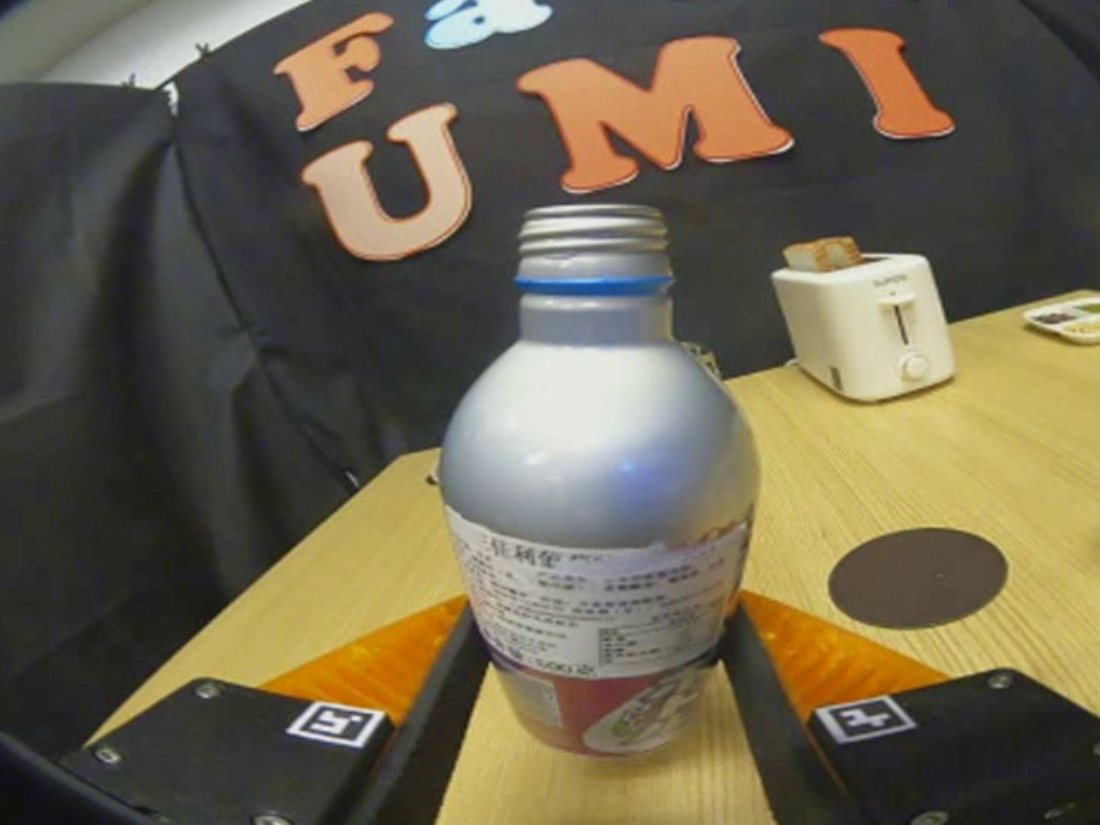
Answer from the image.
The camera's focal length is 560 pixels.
Question: Consider the round dark coaster near <918, 576>. Is the silver metal bottle near <598, 468> to its right or its left in the image?
1: left
2: right
Answer: 1

Question: If the silver metal bottle near <598, 468> stays put, which way does the white toaster near <868, 322> go to reach it, right or left?
1: right
2: left
Answer: 2

Question: Which way, up or down in the image, would the white toaster near <868, 322> have to slide to end up at the round dark coaster near <918, 576>?
1: up
2: down
Answer: 2

Question: Can you tell me if the silver metal bottle near <598, 468> is narrow enough for a gripper that opens to 10 centimeters?
1: No
2: Yes
Answer: 2

Question: If the robot picked up the round dark coaster near <918, 576> and set it down at the white toaster near <868, 322>, would the object move farther from the camera or closer to the camera?
1: farther
2: closer
Answer: 1

Question: Tell me whether the silver metal bottle near <598, 468> has to head closer to the camera or farther from the camera to reach the white toaster near <868, 322>.
1: closer
2: farther
Answer: 2

